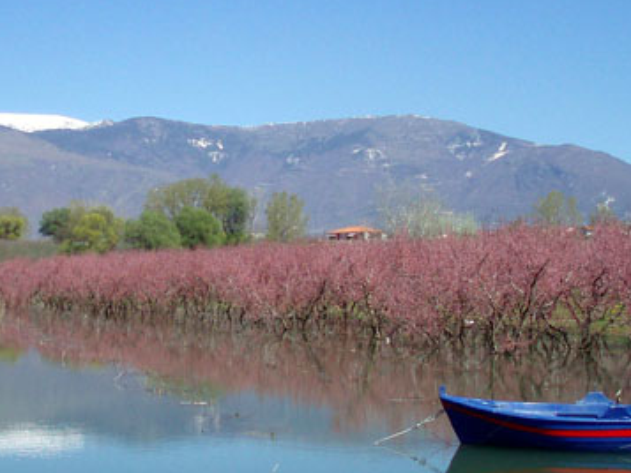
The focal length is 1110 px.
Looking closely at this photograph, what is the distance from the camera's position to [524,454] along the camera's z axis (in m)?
13.9

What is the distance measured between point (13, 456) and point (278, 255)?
1913 centimetres

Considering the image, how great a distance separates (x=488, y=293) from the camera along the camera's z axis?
23.2m

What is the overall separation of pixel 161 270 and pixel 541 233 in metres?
16.4

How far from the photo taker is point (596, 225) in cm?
2593

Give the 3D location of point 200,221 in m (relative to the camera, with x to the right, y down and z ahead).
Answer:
(-6.66, -0.87, 64.25)

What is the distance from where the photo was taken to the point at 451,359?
78.9 ft

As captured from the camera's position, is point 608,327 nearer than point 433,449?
No

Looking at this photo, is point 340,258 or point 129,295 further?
point 129,295

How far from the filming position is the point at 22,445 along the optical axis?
1486 centimetres

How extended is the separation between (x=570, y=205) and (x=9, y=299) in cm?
3104

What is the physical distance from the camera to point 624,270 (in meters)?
21.4

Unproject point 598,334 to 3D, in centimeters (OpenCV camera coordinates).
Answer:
(594, 207, 2377)

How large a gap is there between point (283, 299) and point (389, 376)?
28.4 feet

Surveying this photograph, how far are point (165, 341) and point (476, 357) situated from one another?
31.0 ft

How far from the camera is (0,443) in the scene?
15.0 m

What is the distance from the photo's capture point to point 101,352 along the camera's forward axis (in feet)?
89.3

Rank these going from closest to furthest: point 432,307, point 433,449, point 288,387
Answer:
point 433,449
point 288,387
point 432,307

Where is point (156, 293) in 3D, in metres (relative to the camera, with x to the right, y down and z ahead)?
(-5.42, 1.96, 37.70)

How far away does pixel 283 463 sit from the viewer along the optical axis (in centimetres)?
1369

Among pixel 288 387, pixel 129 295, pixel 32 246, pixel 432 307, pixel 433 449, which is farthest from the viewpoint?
pixel 32 246

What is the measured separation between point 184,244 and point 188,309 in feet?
79.3

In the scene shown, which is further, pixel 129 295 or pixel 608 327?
pixel 129 295
